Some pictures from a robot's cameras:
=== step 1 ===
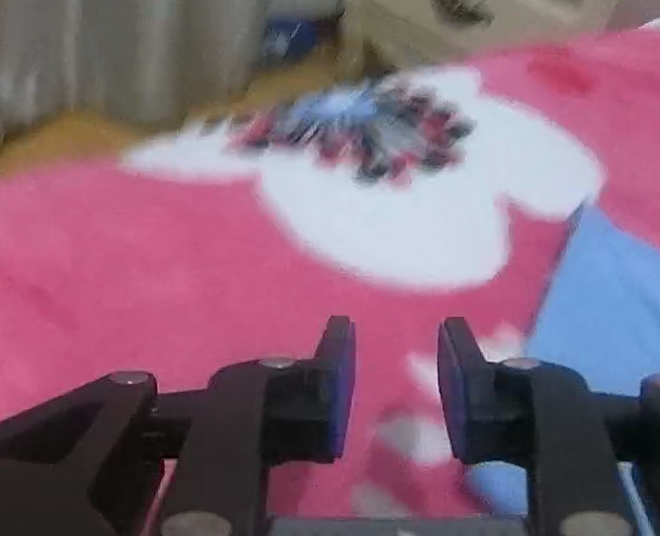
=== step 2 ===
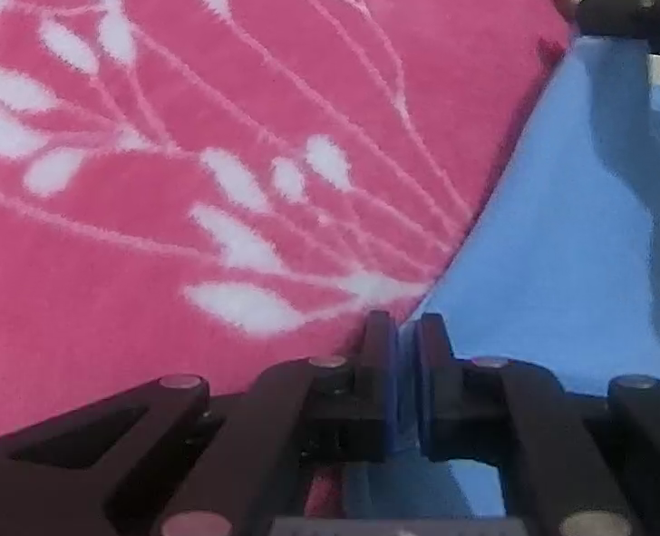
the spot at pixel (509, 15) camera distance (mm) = 259
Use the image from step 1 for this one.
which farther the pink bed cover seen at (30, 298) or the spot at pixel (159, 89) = spot at pixel (159, 89)
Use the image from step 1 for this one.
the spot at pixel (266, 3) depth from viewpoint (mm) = 1201
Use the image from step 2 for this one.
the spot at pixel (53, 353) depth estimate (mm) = 114
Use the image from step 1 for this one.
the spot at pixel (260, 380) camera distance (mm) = 97
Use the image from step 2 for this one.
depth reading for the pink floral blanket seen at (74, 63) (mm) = 143
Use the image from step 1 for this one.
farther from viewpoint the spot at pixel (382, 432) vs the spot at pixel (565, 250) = spot at pixel (565, 250)
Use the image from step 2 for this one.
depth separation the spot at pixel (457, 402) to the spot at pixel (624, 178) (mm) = 110
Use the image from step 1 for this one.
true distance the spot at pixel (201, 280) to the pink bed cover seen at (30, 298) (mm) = 54
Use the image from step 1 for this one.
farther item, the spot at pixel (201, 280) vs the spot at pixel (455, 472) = spot at pixel (201, 280)
